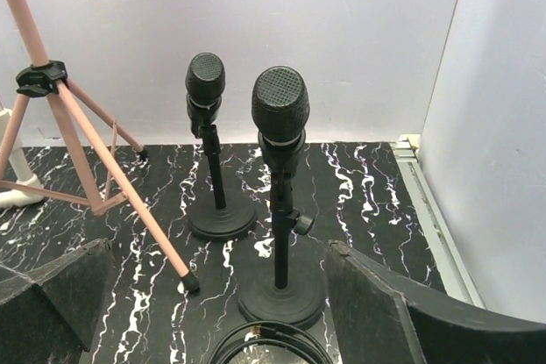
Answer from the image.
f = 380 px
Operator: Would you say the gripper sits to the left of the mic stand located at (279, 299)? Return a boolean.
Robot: True
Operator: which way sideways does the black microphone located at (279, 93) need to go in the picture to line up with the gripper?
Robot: left
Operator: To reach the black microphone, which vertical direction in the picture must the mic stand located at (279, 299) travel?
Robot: up
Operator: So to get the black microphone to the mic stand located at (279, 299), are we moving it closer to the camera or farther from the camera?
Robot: farther
